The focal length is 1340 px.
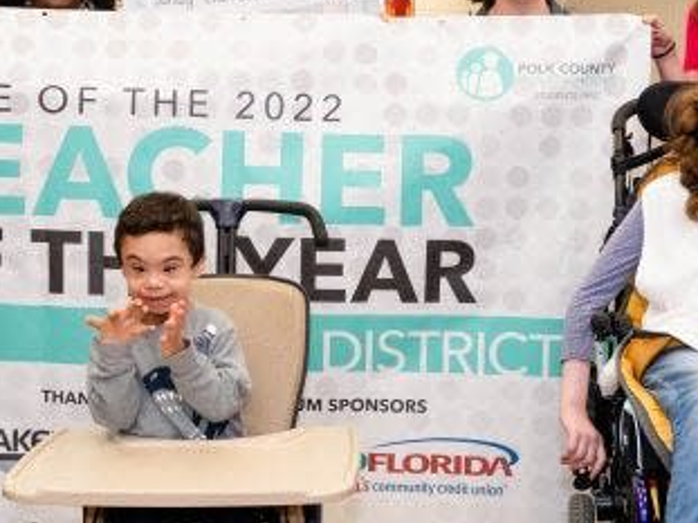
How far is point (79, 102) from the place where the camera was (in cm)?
313

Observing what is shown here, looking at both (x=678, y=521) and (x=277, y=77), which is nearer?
(x=678, y=521)

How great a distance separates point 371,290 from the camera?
3128 millimetres

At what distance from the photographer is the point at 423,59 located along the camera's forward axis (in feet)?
10.2

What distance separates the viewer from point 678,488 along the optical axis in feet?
7.09

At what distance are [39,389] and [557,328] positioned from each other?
1216mm

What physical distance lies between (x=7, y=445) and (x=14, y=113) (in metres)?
0.78

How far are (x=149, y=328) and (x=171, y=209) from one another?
0.21 m

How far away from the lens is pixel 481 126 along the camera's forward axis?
10.2ft

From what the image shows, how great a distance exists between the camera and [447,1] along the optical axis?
8337mm

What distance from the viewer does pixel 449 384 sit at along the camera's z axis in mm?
3120

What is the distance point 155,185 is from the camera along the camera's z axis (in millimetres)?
3125

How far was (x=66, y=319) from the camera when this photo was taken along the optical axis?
3121mm

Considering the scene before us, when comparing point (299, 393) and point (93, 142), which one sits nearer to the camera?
point (299, 393)

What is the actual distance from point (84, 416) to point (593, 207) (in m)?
1.27

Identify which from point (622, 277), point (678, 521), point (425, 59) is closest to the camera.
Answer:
point (678, 521)

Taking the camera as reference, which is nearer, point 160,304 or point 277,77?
point 160,304

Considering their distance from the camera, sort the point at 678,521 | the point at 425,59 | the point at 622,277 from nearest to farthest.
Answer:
the point at 678,521
the point at 622,277
the point at 425,59

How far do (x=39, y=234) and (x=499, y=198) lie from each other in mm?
1079

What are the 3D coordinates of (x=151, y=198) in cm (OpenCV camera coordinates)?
(-34, -11, 226)

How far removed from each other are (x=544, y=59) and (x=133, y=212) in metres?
1.24

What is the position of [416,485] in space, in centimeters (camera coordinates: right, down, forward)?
(16, 52, 312)

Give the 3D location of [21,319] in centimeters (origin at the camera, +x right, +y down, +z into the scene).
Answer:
(-77, 14, 312)
